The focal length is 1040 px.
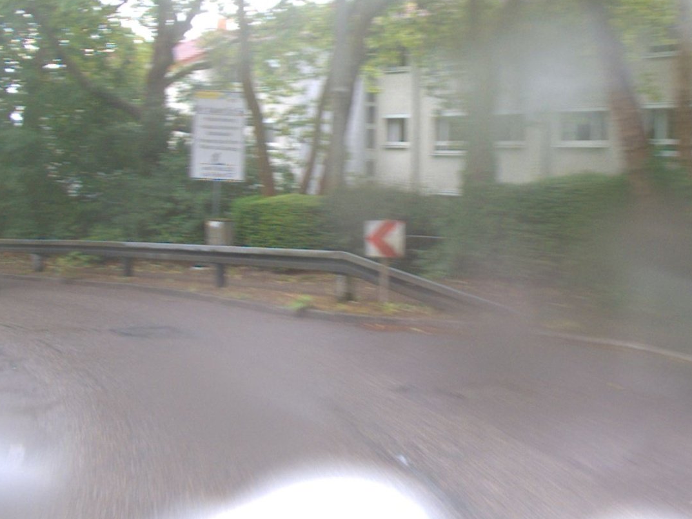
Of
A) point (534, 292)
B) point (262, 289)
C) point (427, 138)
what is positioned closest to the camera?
point (534, 292)

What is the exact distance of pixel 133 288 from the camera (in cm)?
2117

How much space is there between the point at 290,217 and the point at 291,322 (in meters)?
6.55

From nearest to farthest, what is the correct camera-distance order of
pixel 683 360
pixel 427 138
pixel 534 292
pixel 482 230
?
pixel 683 360
pixel 534 292
pixel 482 230
pixel 427 138

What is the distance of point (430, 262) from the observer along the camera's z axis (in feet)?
60.0

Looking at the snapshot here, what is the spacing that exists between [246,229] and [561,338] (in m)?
12.1

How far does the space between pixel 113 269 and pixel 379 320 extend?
13563 millimetres

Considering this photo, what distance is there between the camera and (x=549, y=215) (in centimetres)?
1574

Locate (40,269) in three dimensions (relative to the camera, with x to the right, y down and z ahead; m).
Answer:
(-7.24, 0.21, 25.43)

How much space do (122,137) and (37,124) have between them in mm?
5283

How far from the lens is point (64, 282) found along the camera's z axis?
23496 millimetres

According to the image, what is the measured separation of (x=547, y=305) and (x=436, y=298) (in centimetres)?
158

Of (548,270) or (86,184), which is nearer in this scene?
(548,270)

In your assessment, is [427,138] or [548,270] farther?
[427,138]

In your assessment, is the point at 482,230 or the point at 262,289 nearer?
the point at 482,230

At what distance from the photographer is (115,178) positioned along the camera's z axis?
26053 millimetres

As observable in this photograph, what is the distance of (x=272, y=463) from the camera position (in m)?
6.92

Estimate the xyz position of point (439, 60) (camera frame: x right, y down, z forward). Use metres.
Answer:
(2.73, -5.54, 30.12)

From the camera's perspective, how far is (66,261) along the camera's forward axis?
23461 mm

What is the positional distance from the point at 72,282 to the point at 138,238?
343 centimetres

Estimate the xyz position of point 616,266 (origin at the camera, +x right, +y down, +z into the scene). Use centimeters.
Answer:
(390, 10, 1479)

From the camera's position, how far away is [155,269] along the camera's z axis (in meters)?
25.1

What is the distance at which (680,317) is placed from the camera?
11998 millimetres
